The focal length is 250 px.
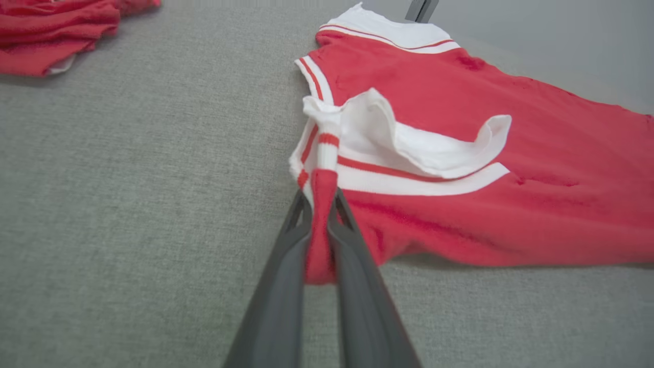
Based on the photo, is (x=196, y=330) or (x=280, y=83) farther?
(x=280, y=83)

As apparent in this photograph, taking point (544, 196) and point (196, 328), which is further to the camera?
point (544, 196)

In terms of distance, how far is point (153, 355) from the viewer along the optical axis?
0.331ft

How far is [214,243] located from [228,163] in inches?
1.87

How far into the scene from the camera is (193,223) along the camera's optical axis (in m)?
0.128

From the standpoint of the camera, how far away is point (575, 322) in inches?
5.55

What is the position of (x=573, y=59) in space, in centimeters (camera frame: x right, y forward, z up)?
(70.5, 68.3, 33.6)

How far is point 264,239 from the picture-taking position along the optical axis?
0.131 m

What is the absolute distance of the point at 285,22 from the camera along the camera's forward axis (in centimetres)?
26.0

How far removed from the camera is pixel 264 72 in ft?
0.653

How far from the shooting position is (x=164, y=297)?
111 millimetres

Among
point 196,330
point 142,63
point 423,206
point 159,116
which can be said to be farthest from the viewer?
point 142,63

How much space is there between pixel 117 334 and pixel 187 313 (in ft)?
0.095

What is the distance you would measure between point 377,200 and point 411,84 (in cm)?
14.8

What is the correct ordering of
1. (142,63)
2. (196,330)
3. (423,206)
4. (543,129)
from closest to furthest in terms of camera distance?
(196,330) → (423,206) → (142,63) → (543,129)

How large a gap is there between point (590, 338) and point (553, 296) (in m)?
0.030

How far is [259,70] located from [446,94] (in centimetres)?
16.8

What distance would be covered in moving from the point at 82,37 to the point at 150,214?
155mm

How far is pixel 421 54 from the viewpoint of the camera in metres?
0.263

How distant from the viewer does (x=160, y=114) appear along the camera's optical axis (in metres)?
0.157

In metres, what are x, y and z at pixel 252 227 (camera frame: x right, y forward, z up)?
(-0.040, 0.133, -0.027)

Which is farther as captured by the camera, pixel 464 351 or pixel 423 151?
pixel 423 151

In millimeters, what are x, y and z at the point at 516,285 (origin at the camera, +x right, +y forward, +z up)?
(113, 145, -66)
